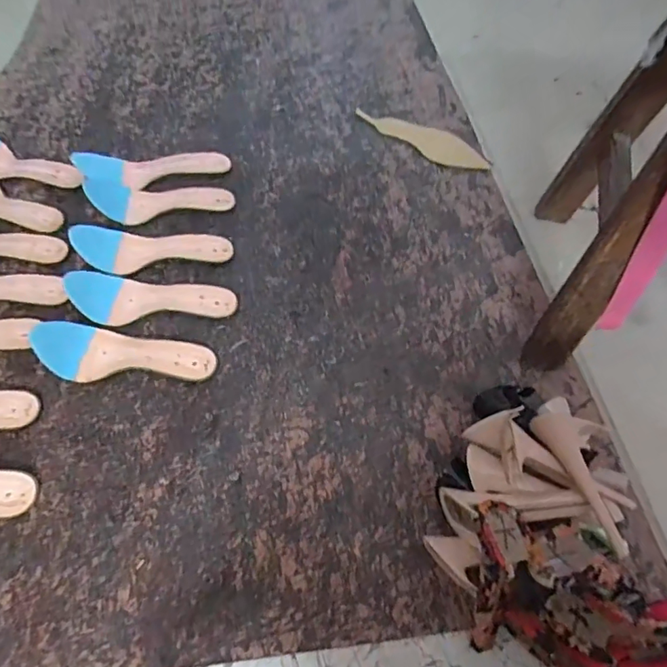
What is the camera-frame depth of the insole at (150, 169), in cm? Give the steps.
Opposite edges: (78, 171), (230, 170)
Physical size parallel to the image plane: about 25.7 cm
Size in pixels = sqrt((230 - 78)^2 + (171 - 170)^2) = 152 px
Focal length: about 500 px
Depth = focal length * physical size / size in pixels = 500 * 25.7 / 152 = 84.5 cm
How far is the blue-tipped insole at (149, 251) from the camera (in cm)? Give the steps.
Opposite edges: (69, 243), (233, 256)
Physical size parallel to the image plane: about 24.1 cm
Size in pixels = sqrt((233 - 69)^2 + (256 - 243)^2) = 165 px
Depth = focal length * physical size / size in pixels = 500 * 24.1 / 165 = 73.0 cm
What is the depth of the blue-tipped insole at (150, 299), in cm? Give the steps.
Opposite edges: (64, 290), (236, 310)
Physical size parallel to the image plane: about 23.7 cm
Size in pixels = sqrt((236 - 64)^2 + (310 - 290)^2) = 173 px
Depth = focal length * physical size / size in pixels = 500 * 23.7 / 173 = 68.5 cm
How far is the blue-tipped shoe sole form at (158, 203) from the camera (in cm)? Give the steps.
Opposite edges: (84, 193), (235, 203)
Physical size parallel to the image plane: about 23.9 cm
Size in pixels = sqrt((235 - 84)^2 + (203 - 193)^2) = 151 px
Depth = focal length * physical size / size in pixels = 500 * 23.9 / 151 = 79.1 cm
